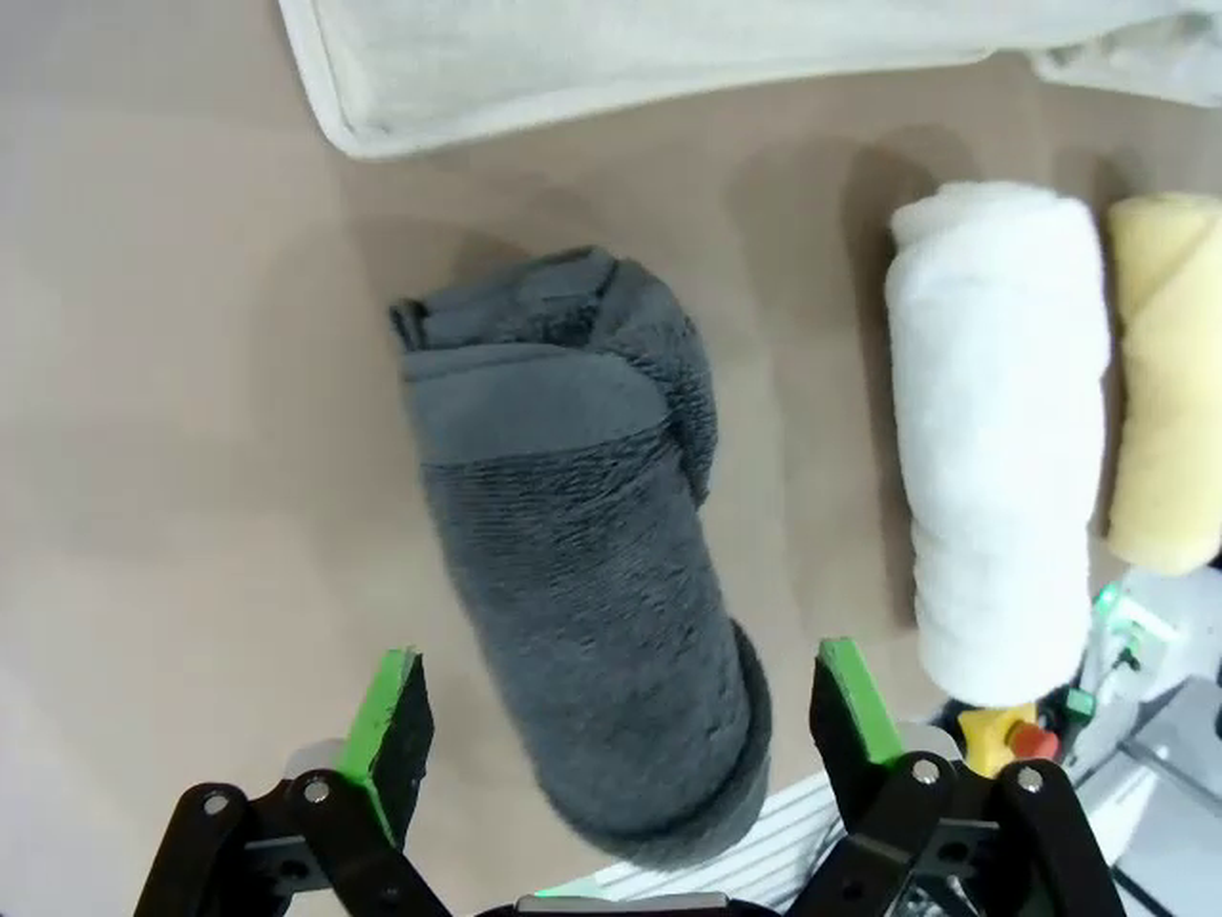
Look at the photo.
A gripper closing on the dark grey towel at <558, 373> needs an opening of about 6.7 cm.
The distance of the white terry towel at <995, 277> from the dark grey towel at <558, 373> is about 15.1 cm.
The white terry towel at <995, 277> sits 19.4 cm from the camera.
